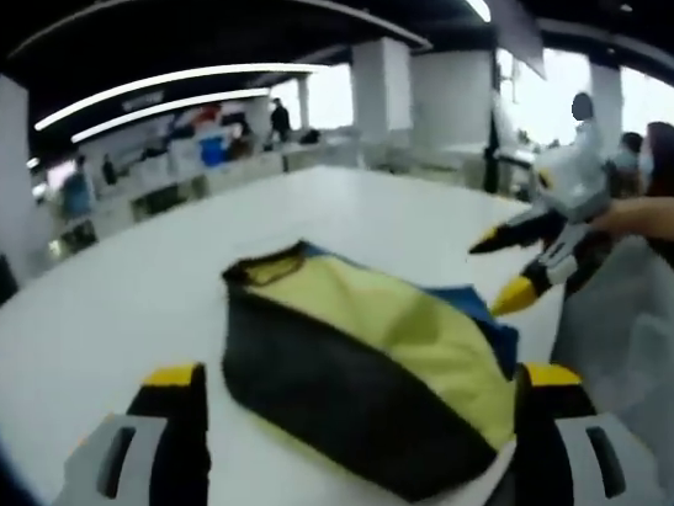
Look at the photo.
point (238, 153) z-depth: 233.7 cm
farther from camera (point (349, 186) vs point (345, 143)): point (345, 143)
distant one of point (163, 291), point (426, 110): point (426, 110)
